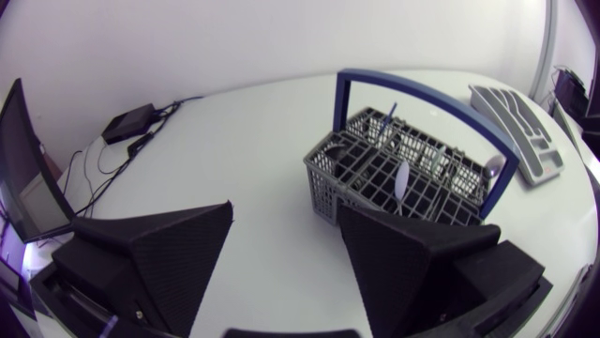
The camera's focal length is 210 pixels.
When the basket located at 403,178 and the small black box located at 131,122 are compared by distance to the camera, the closer is the basket.
The segment joining the small black box located at 131,122 and the basket located at 403,178 has a length of 77 cm.
In the real scene, pixel 290,116 and pixel 425,67 are separated by 58 cm, point to point.
As far as I can tell, pixel 374,166 is 23 cm from the camera.
From the viewpoint of this photo, pixel 327,286 is 25 cm away.
For pixel 425,67 versus pixel 322,321, the deeper object is pixel 425,67.
Pixel 223,113 sits 59 cm from the camera.
